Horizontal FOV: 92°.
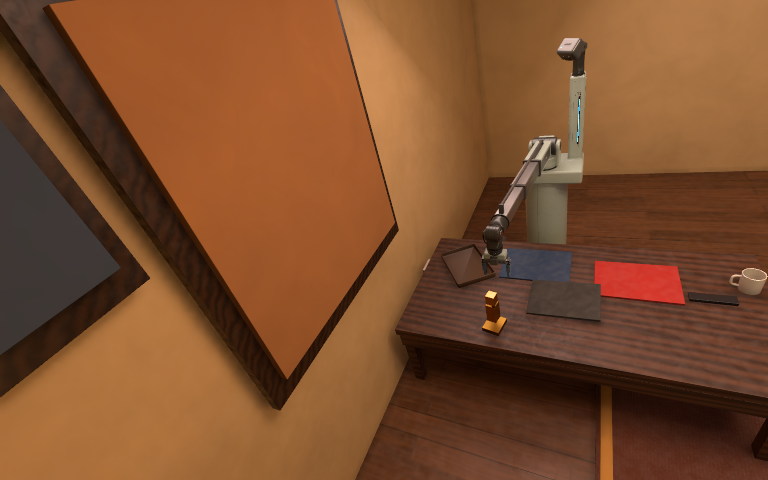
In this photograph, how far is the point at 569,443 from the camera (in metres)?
1.87

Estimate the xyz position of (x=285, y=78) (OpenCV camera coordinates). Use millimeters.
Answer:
(-326, -534, 1242)

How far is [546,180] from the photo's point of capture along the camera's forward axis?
7.828 ft

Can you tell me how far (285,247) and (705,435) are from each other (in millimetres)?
2078

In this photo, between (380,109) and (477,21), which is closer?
(380,109)

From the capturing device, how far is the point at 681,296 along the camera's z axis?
71.83 inches

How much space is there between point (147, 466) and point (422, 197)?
80.12 inches

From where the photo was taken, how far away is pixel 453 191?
10.466 feet

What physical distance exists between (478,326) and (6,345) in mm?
1794

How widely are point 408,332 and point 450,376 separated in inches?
19.85

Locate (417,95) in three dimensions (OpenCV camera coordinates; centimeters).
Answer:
(21.7, -93.5, 243.0)

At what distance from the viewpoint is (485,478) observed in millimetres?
1837

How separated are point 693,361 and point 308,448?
1.67 m

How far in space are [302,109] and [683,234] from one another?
2.99 meters

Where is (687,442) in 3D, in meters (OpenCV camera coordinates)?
(1.402, 0.936, 1.735)

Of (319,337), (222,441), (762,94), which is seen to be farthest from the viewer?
(762,94)

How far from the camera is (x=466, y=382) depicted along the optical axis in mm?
2280

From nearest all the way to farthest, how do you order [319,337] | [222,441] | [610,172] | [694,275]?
[222,441]
[319,337]
[694,275]
[610,172]

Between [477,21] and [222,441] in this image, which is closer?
[222,441]

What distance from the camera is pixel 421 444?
204.5cm

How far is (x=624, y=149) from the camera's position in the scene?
3.55 metres

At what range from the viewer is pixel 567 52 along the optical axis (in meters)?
2.01
